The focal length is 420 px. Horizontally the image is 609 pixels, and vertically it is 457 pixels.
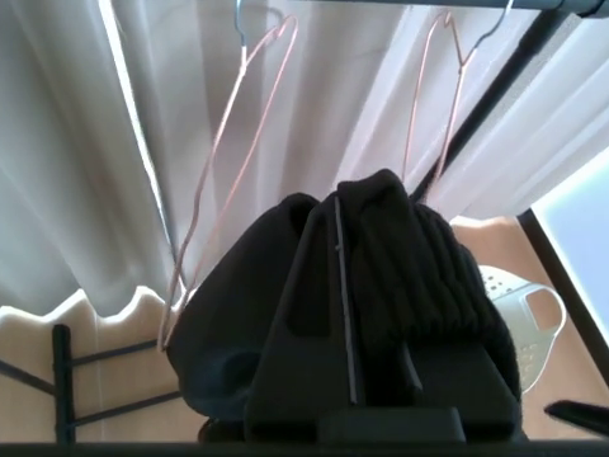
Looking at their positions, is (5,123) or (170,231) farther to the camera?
(170,231)

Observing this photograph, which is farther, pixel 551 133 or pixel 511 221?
pixel 511 221

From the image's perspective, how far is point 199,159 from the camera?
87.9cm

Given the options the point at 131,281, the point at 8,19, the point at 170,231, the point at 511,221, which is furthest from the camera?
the point at 511,221

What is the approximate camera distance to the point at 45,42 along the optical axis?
55.9cm

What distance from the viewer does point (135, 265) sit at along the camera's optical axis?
47.82 inches

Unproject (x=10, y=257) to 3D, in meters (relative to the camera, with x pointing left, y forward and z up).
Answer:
(0.666, 0.969, -0.065)

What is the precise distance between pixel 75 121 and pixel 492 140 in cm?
97.4

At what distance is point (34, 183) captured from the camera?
778 millimetres

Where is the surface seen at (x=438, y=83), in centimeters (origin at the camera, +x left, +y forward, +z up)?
(-27.4, 83.9, 29.9)

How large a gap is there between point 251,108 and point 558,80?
2.296ft

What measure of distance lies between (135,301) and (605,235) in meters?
1.586

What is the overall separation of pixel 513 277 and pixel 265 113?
0.894 meters

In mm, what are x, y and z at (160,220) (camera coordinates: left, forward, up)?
(326, 958, 19)

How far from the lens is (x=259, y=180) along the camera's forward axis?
3.284 ft

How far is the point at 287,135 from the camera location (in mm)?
902

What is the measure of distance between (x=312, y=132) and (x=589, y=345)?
1.371 metres

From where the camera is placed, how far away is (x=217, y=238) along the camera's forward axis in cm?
117.5

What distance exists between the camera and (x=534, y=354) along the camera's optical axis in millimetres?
1146

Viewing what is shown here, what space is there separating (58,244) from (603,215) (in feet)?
5.347

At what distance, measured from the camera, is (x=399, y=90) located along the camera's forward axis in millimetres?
820

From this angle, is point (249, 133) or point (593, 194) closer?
point (249, 133)

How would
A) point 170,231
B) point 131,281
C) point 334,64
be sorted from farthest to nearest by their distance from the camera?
point 131,281 > point 170,231 > point 334,64
